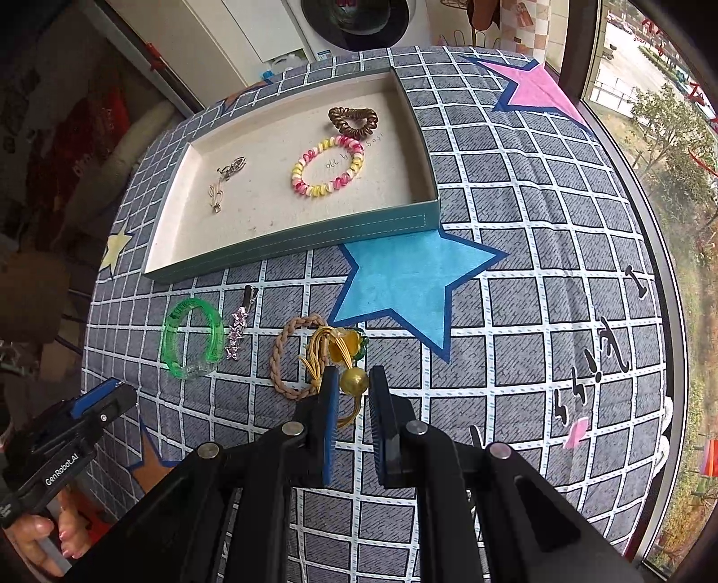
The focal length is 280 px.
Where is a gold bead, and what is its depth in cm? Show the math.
Position in the image: (355, 379)
Opposite edges: (344, 392), (364, 371)
Size in pixels = √((364 - 344)² + (392 - 371)²) = 29 px
True size ≈ 1.3 cm
Distance from the camera = focal length · true size / size in pixels = 280 · 1.3 / 29 = 12.6 cm
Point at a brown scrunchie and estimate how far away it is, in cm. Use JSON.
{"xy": [337, 114], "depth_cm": 22.4}
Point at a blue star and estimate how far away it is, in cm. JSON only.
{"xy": [404, 278], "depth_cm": 19.0}
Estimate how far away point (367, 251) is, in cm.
20.3
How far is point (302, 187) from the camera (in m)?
0.223
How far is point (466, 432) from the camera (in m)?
0.152
